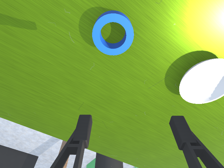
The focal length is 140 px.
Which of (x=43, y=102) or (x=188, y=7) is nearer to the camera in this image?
(x=188, y=7)

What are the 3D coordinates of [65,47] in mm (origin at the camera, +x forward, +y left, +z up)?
(203, 66, 50)

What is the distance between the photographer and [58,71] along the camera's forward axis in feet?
0.741

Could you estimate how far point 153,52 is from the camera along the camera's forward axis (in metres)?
0.205

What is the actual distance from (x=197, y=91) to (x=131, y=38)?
151 mm

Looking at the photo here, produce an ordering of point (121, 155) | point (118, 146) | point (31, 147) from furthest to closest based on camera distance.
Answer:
1. point (31, 147)
2. point (121, 155)
3. point (118, 146)

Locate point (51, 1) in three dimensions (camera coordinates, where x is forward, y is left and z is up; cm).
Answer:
(17.0, 7.1, 9.6)

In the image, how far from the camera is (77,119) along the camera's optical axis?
292mm

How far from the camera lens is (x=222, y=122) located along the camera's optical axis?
0.293 meters

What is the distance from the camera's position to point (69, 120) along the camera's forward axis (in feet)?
0.961

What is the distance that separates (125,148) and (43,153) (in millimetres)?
2229

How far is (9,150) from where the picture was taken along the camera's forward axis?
2001 millimetres

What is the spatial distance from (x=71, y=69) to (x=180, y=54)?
0.163 metres

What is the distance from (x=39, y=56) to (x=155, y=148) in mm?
323

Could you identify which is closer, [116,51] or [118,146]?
[116,51]

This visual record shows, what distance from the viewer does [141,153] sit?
1.204 feet

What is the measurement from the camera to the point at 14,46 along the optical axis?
20.2cm
